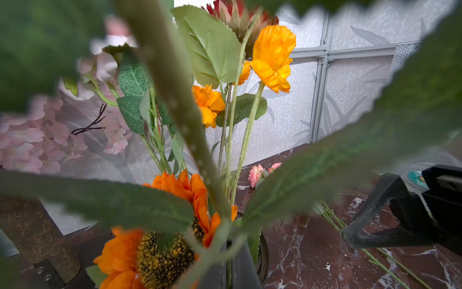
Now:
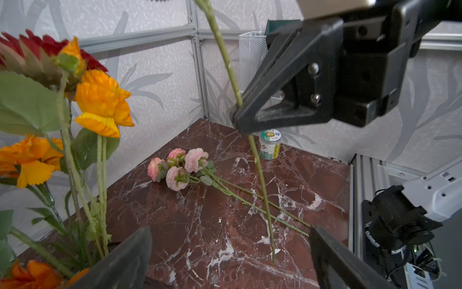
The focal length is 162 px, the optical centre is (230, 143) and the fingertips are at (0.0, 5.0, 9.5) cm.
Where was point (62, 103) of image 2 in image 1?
[243, 53]
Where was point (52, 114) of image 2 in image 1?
[231, 66]
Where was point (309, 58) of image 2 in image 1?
out of view
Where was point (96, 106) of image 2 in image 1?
[271, 50]
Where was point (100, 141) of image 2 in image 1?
[256, 100]
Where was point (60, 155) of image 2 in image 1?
[220, 109]
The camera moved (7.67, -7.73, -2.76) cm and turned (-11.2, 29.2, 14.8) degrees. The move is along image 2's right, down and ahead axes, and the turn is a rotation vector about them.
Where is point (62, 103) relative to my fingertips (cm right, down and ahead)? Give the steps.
Match in image 1: (243, 53)
Lens distortion: small
With the camera's turn undone = (243, 53) rotated by (11.2, -29.2, -14.8) degrees = (113, -1)
Shift in y = -1 - 103 = -104 px
Pixels from centre = -1 - 143 = -144 px
Depth = (focal length * move down - pixels from centre * move ahead) / shift = (162 * (-7.73) - (-144) * (-2.76)) / (-104) = (-1252.26 - 397.44) / (-104) = -1649.7 / (-104) = 15.9 cm
Right of the camera ~ -16.5 cm
Down from the camera ~ -3.7 cm
Offset = (right, down, depth) - fingertips = (-16.5, -3.7, 15.9) - (0.0, 5.0, 9.5) = (-16.5, -8.7, 6.4) cm
Is that point where the fingertips would close? no
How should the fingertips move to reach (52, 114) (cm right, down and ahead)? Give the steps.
Match in image 1: (231, 66)
Lens distortion: small
With the camera's turn undone = (231, 66) rotated by (11.2, -29.2, -14.8) degrees = (101, 18)
Shift in y = 18 - 114 = -96 px
Pixels from centre = 18 - 143 = -125 px
Depth = (focal length * move down - pixels from centre * move ahead) / shift = (162 * (-7.73) - (-125) * (-2.76)) / (-96) = (-1252.26 - 345) / (-96) = -1597.26 / (-96) = 16.6 cm
Right of the camera ~ -18.3 cm
Down from the camera ~ -2.8 cm
Offset = (right, down, depth) - fingertips = (-18.3, -2.8, 16.6) - (0.0, 5.0, 9.5) = (-18.3, -7.8, 7.1) cm
Is that point where the fingertips would close? no
